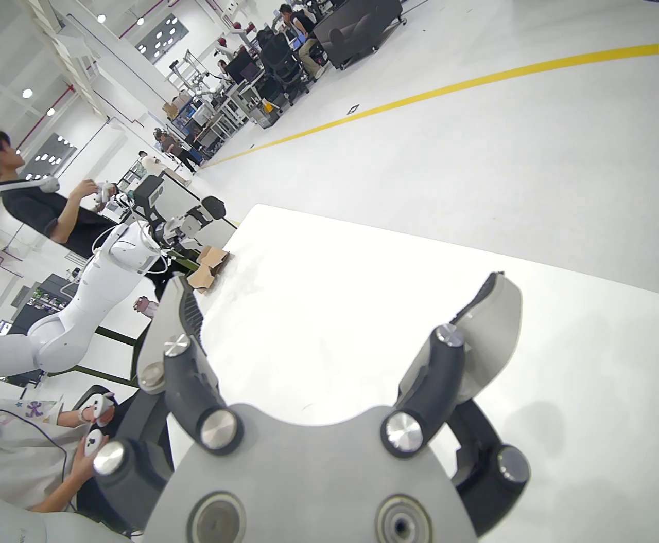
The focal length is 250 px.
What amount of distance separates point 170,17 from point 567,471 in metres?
7.969

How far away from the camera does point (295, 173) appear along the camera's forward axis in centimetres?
242.8

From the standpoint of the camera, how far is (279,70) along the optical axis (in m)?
3.295

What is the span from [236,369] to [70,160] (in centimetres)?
684.0

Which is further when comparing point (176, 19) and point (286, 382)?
point (176, 19)

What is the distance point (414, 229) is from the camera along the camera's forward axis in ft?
3.968

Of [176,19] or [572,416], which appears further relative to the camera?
[176,19]

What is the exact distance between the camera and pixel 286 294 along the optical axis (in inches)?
20.09

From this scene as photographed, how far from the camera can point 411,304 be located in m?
0.329

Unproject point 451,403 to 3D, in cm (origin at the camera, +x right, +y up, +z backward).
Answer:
(3.4, -4.0, -6.4)

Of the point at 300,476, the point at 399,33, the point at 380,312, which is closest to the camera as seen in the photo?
the point at 300,476

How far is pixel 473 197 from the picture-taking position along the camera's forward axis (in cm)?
109.6

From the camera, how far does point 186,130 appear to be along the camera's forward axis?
4.565 metres

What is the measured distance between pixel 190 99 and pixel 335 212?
4.582 metres

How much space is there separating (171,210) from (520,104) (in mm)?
2132

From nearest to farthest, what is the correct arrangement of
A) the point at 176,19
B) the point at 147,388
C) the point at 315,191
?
the point at 147,388
the point at 315,191
the point at 176,19

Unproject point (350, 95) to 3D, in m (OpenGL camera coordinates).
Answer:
(0.266, 1.788, -2.679)

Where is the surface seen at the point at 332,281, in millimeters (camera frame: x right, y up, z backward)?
(10, -45, -447)

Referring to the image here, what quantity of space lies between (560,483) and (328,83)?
4232 millimetres

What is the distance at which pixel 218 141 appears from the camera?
15.660 feet

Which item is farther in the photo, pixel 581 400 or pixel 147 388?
pixel 581 400

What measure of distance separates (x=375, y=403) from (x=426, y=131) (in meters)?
1.724

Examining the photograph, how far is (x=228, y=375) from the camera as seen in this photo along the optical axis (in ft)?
1.604
